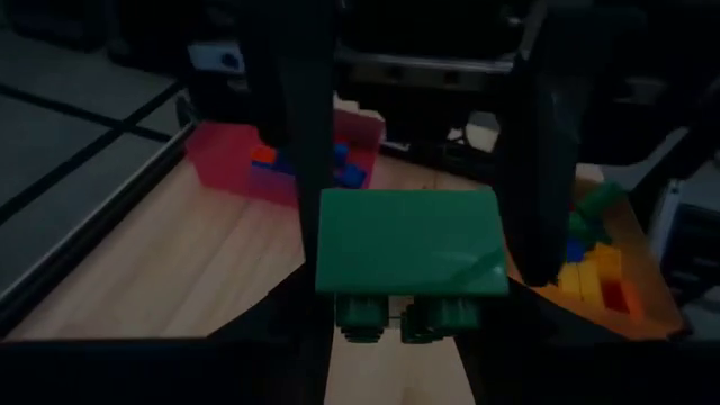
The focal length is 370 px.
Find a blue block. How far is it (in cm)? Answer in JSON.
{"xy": [576, 248], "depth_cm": 49.0}
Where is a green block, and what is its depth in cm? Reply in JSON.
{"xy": [411, 242], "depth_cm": 6.3}
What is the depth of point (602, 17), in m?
0.10
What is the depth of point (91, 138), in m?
1.75
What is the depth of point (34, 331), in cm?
35.4
